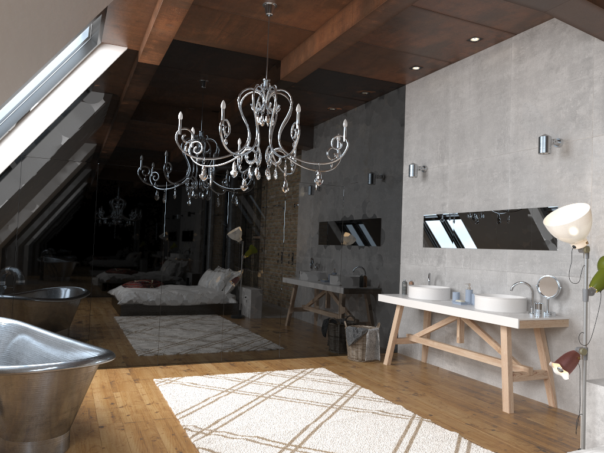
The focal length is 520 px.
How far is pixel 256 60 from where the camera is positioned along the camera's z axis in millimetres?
5803

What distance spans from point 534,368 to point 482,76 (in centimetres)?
291

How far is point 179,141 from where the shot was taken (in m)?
5.43

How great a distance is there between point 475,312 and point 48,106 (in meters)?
4.32

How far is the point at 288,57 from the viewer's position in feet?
18.8

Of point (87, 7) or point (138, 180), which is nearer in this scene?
point (87, 7)

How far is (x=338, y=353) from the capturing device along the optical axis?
20.2ft

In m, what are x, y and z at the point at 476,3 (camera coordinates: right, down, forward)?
(1.47, -1.88, 4.40)

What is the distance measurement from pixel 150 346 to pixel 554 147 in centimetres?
424

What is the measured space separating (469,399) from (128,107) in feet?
13.9

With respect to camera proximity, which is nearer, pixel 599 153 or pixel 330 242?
pixel 599 153

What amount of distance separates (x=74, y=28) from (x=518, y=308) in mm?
3973

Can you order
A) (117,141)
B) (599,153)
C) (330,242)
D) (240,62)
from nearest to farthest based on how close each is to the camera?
(599,153) < (117,141) < (240,62) < (330,242)

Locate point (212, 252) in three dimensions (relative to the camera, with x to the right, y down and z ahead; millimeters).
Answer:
(-955, 272, 5553)

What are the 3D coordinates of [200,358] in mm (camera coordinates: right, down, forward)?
(-1059, 1380, 5476)

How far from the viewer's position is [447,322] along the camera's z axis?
17.3ft

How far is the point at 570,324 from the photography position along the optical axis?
430cm

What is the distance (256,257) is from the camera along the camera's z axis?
226 inches

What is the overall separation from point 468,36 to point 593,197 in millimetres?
1982

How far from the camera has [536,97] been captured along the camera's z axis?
4735mm

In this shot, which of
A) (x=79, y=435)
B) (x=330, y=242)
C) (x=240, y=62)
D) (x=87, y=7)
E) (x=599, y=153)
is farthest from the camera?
(x=330, y=242)

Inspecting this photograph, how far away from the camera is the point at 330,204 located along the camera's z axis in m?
6.14

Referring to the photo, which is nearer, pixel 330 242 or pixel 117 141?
pixel 117 141
